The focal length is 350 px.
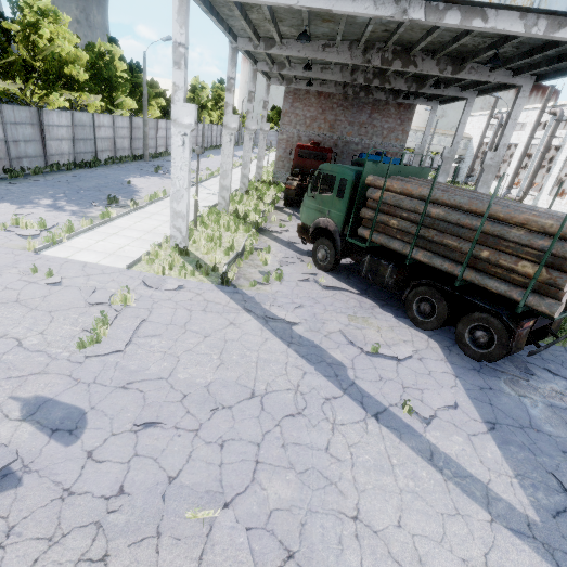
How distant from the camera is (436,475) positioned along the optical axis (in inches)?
217

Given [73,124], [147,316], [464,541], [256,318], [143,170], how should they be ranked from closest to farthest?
[464,541] < [147,316] < [256,318] < [73,124] < [143,170]

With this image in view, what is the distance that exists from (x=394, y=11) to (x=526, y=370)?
9.92m

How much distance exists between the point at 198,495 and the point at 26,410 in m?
3.22

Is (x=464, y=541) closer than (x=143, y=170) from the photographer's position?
Yes

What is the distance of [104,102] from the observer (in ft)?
112

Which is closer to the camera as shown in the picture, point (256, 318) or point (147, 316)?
point (147, 316)

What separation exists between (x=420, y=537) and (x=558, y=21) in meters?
12.5

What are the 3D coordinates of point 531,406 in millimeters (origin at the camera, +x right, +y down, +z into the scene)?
(5257, 2633, 7620)

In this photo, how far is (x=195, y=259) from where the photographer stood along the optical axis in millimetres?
12309

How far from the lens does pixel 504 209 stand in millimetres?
7960

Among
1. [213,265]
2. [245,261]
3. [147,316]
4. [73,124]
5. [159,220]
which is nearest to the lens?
[147,316]

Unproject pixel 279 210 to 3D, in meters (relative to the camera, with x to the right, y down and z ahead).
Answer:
(-0.35, -4.47, 21.92)

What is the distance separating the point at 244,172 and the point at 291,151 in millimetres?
6176

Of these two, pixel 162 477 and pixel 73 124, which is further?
pixel 73 124

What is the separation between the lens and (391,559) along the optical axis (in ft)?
13.8

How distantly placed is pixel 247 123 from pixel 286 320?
1816 cm

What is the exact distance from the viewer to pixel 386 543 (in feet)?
14.4

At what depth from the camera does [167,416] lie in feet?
18.3

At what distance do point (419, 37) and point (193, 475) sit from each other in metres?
17.1

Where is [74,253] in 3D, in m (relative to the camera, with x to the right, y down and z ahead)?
(-6.98, -0.99, 11.17)

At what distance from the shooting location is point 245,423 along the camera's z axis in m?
5.79

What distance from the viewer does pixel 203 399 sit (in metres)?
6.06
